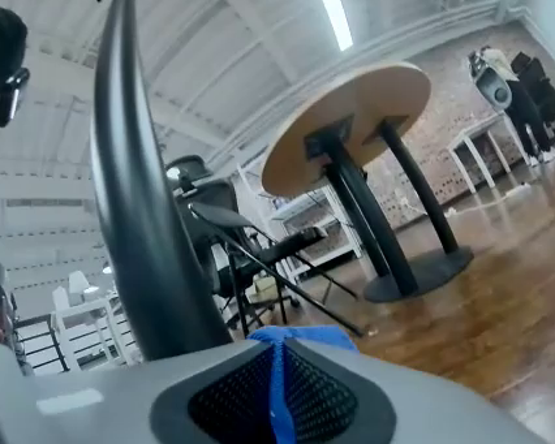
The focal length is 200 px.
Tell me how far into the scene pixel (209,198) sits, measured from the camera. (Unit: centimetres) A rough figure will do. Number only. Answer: 116
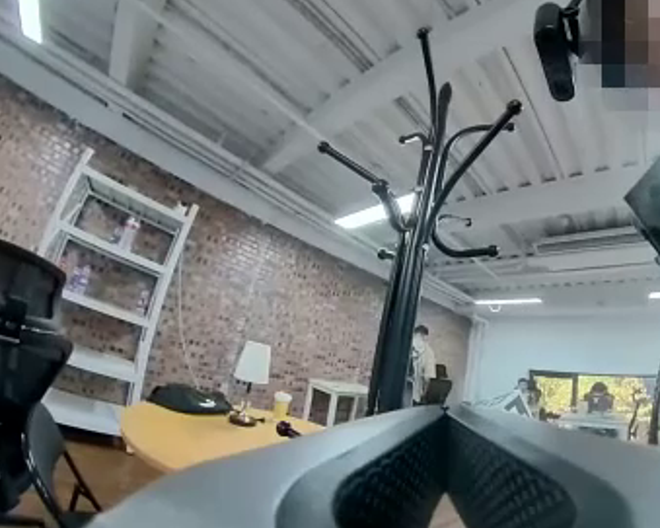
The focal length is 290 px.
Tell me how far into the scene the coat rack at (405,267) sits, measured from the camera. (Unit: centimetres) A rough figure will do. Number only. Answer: 42
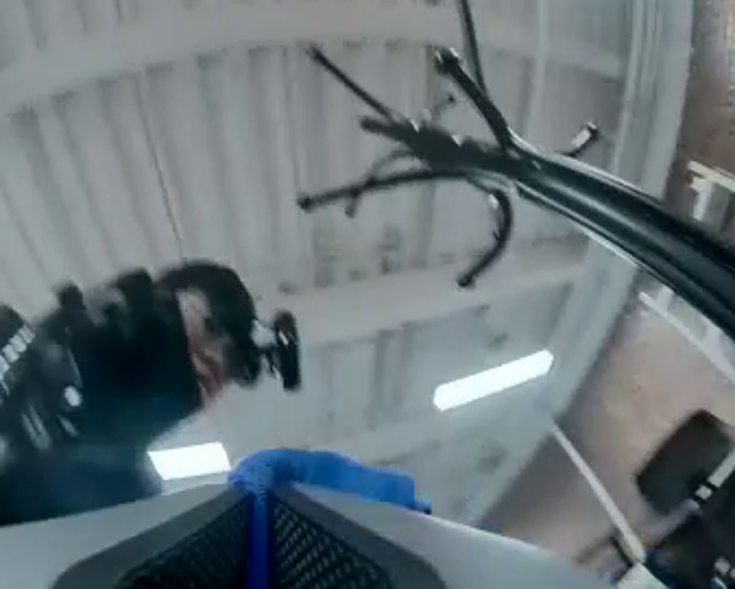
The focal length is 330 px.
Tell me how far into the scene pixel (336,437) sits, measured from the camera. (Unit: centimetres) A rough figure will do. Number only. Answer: 340
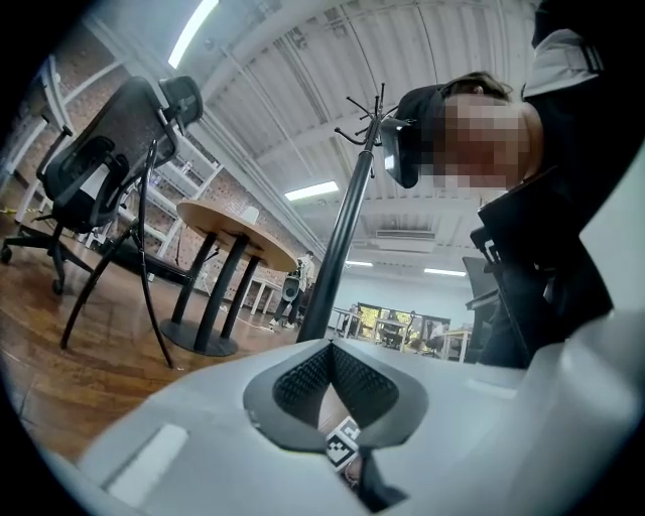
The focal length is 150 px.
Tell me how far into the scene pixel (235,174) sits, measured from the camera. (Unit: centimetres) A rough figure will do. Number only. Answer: 262
